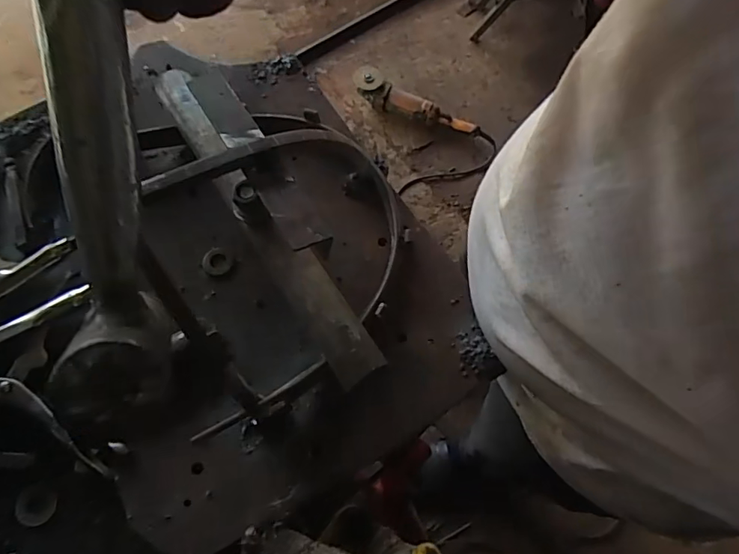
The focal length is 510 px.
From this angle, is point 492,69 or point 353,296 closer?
point 353,296

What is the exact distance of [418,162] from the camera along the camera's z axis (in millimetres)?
1381

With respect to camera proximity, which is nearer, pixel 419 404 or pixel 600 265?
pixel 600 265

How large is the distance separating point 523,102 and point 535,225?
1.365 meters

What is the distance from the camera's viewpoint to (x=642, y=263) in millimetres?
209

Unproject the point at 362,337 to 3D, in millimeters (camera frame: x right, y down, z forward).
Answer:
(-5, 38, 325)

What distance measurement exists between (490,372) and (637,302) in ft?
0.513

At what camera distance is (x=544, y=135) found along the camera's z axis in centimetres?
24.2

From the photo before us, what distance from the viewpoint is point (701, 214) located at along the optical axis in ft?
0.623

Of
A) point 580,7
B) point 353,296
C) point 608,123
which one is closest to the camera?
point 608,123

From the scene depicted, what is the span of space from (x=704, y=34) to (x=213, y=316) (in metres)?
0.323

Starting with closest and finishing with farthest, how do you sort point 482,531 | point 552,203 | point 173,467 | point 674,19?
point 674,19 < point 552,203 < point 173,467 < point 482,531

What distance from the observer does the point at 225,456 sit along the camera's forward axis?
338 millimetres

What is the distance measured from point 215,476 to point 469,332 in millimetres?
199

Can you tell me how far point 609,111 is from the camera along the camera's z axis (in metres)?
0.213

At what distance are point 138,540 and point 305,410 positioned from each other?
133mm

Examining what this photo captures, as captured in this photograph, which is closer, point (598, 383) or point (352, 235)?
point (598, 383)

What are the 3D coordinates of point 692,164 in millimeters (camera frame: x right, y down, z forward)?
(120, -42, 190)

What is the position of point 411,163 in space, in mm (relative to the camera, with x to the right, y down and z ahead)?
(114, -308, 1382)

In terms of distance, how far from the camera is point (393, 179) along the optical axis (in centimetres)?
134.7

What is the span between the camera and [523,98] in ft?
4.842

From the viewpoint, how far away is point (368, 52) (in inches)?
59.71

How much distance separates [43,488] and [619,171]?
40.3cm
